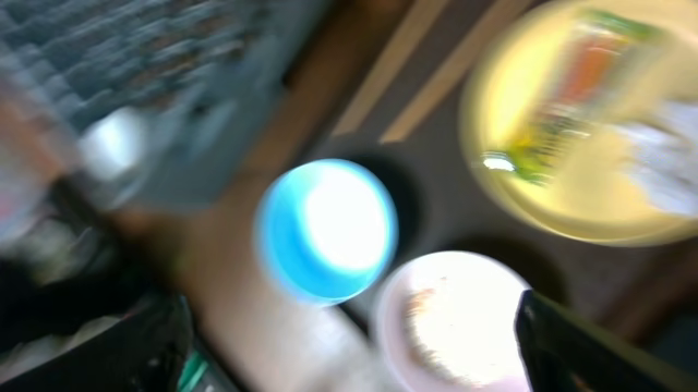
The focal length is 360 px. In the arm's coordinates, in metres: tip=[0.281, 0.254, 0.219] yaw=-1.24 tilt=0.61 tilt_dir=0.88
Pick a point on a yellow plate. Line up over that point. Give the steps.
Yellow plate: at (590, 207)
Going straight down, the gripper lands at: (432, 259)
Gap right in the picture: about 0.115 m
Gap up in the picture: about 0.041 m
Picture right, in the arm's axes = (cos(yaw), sin(yaw)) = (cos(-1.24), sin(-1.24)) = (0.325, -0.946)
Picture up, in the arm's axes = (-sin(yaw), cos(yaw)) = (0.946, 0.325)
Move = gap right * picture right + gap up * picture up = 0.115 * (0.325, -0.946) + 0.041 * (0.946, 0.325) = (0.076, -0.095) m
New position = tip + move = (0.281, 0.254) + (0.076, -0.095) = (0.357, 0.159) m
Distance to move = sqrt(0.076^2 + (-0.095)^2) = 0.122 m
Lined up before the move (within 0.02 m)? 0.122 >= 0.02, so no
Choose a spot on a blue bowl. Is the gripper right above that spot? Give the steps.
Blue bowl: at (325, 230)
Going straight down, the gripper lands at: (432, 259)
Gap right in the picture: about -0.105 m
Gap up in the picture: about 0.021 m
Picture right, in the arm's axes = (cos(yaw), sin(yaw)) = (cos(-1.24), sin(-1.24)) = (0.325, -0.946)
Picture up, in the arm's axes = (-sin(yaw), cos(yaw)) = (0.946, 0.325)
Move = gap right * picture right + gap up * picture up = -0.105 * (0.325, -0.946) + 0.021 * (0.946, 0.325) = (-0.014, 0.106) m
New position = tip + move = (0.281, 0.254) + (-0.014, 0.106) = (0.267, 0.360) m
Distance to move = sqrt((-0.014)^2 + 0.106^2) = 0.107 m
Lined up (within 0.02 m)? 0.107 >= 0.02, so no
